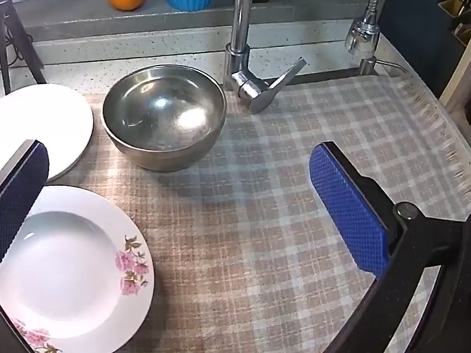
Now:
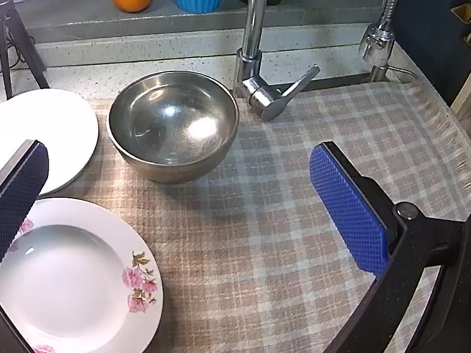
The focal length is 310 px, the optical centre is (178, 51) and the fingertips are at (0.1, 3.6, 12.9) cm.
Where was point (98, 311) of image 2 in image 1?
[92, 293]
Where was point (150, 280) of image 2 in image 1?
[141, 262]
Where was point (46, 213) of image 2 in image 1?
[44, 200]
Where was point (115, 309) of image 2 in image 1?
[108, 291]
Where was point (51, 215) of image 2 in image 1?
[48, 202]
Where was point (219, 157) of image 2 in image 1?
[208, 146]
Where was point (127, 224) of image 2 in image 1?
[120, 210]
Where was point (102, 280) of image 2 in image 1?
[96, 264]
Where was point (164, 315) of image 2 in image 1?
[155, 298]
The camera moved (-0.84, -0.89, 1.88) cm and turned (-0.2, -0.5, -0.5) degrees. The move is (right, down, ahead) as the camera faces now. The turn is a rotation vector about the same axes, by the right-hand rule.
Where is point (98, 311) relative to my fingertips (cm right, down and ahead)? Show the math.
In image 1: (92, 293)
Lens distortion: too large to triangulate
Depth ≈ 20.8 cm
Right of the camera ≈ -7.5 cm
Down from the camera ≈ 24.4 cm
From the fingertips = (right, down, depth) - fingertips = (-7.5, 24.4, 20.8) - (0.1, 3.6, 12.9) = (-7.6, 20.8, 7.9) cm
Between the fingers? no
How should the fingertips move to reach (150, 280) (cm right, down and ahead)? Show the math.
In image 1: (141, 262)
Lens distortion: too large to triangulate
Depth ≈ 22.5 cm
Right of the camera ≈ -2.5 cm
Down from the camera ≈ 20.8 cm
From the fingertips = (right, down, depth) - fingertips = (-2.5, 20.8, 22.5) - (0.1, 3.6, 12.9) = (-2.6, 17.2, 9.6) cm
Between the fingers? no
